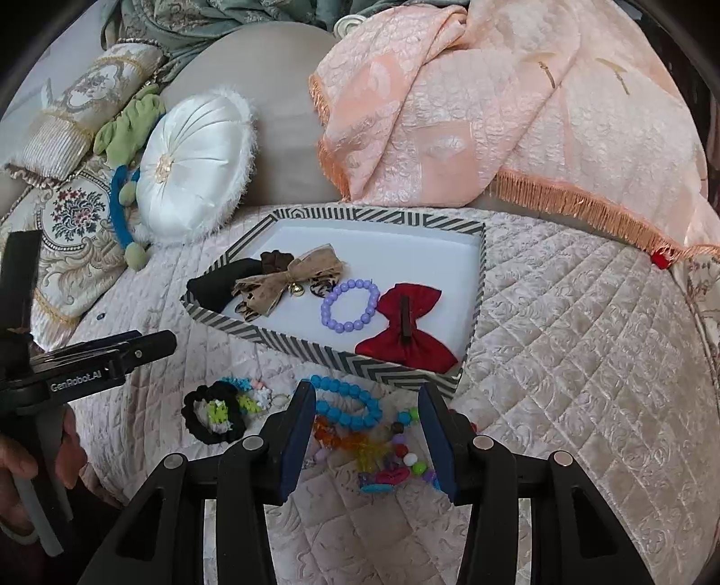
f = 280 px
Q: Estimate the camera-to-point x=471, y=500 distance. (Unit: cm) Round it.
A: 6 cm.
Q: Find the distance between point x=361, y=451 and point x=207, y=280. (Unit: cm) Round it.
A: 27 cm.
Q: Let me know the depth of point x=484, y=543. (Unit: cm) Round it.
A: 4 cm.
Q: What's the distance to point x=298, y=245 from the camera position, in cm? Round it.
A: 39 cm.
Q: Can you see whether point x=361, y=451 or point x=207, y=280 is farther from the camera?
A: Point x=207, y=280.
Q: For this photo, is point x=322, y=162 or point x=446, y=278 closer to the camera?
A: Point x=446, y=278.
